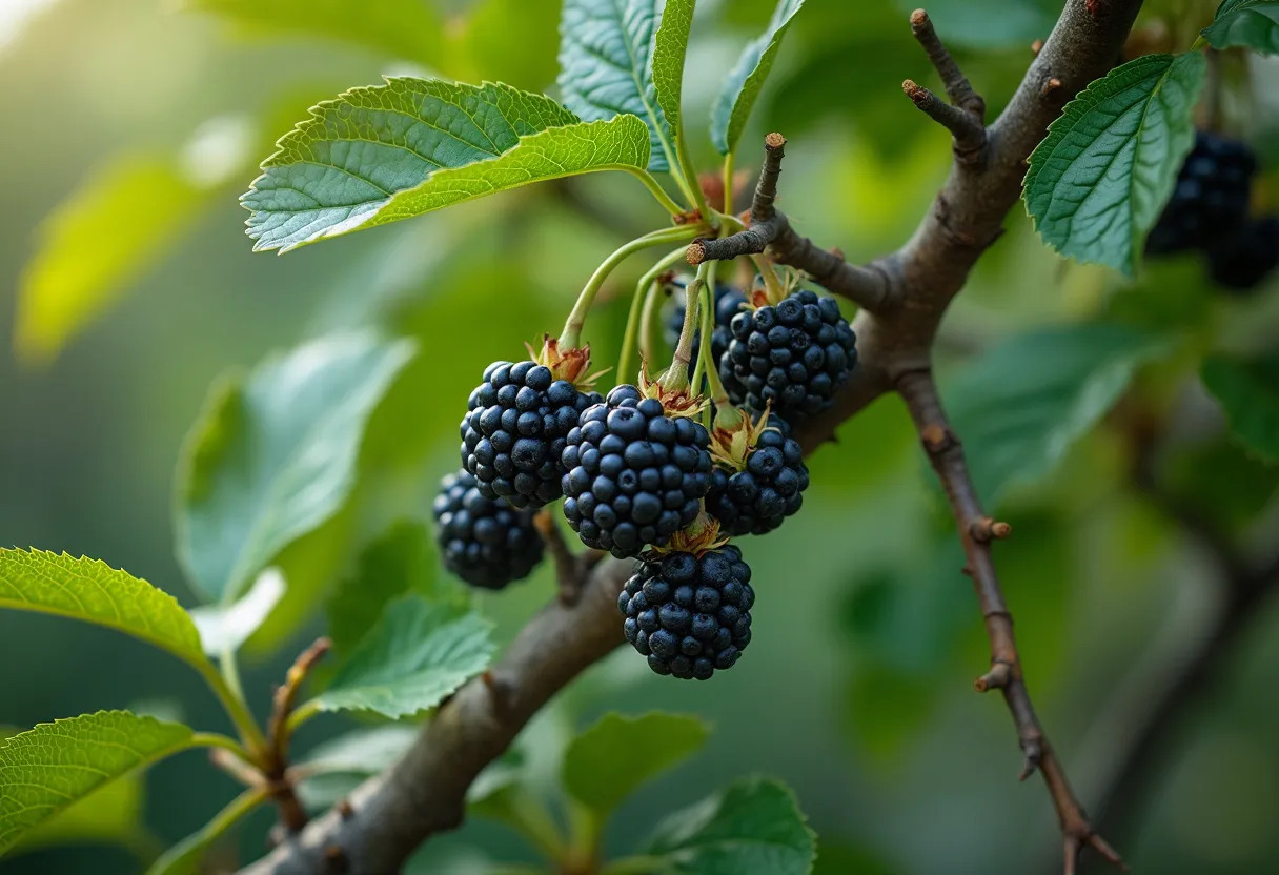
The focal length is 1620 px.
The overall length of the dark green leaf at (1114, 159) works out to three centimetres.
The width across the dark green leaf at (1114, 159) works out to two centimetres.
The span of the blackberry at (633, 473) from edge to edge is two centimetres.
In real life, the berry stem at (608, 267) is about three centimetres long.
